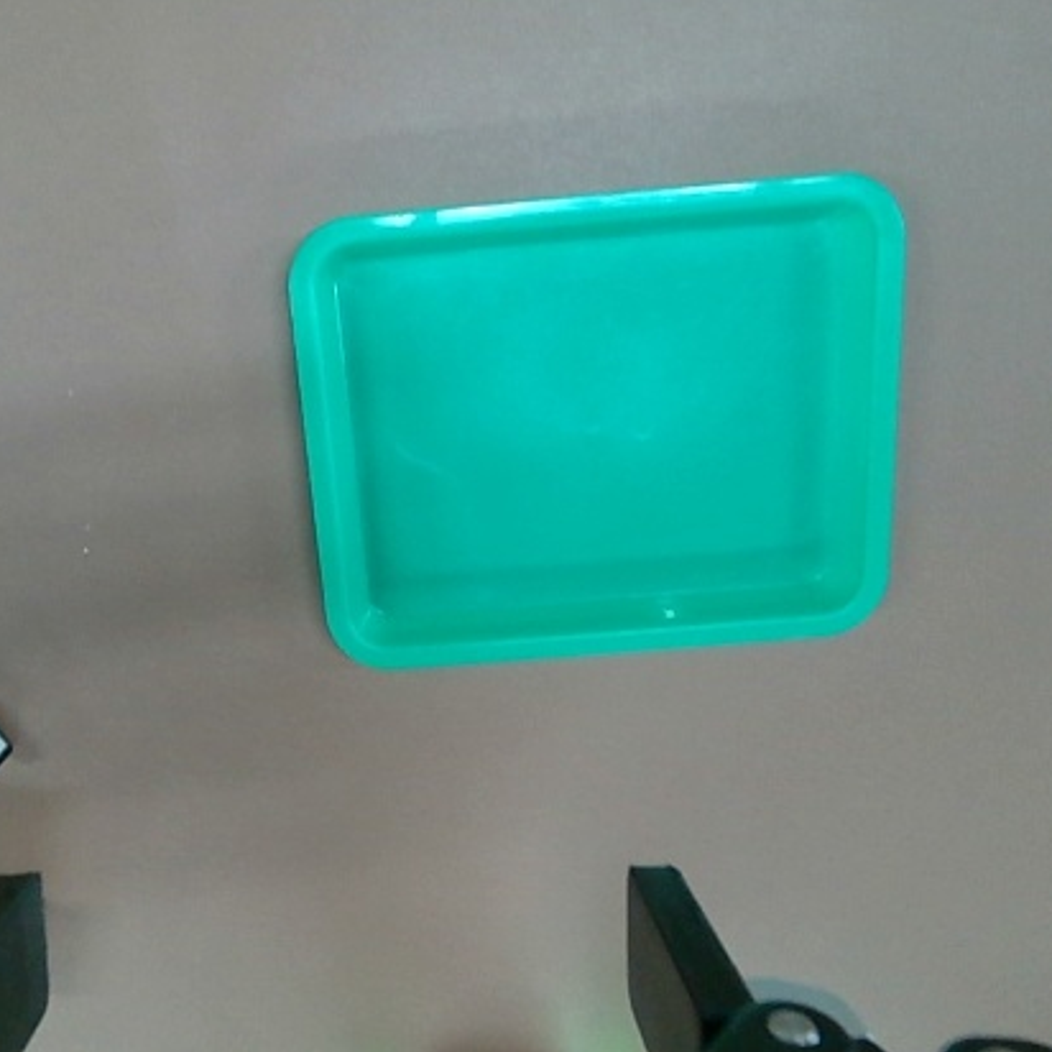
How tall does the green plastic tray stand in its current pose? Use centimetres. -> 2.5
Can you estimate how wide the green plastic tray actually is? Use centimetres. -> 33.1
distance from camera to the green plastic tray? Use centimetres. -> 57.8
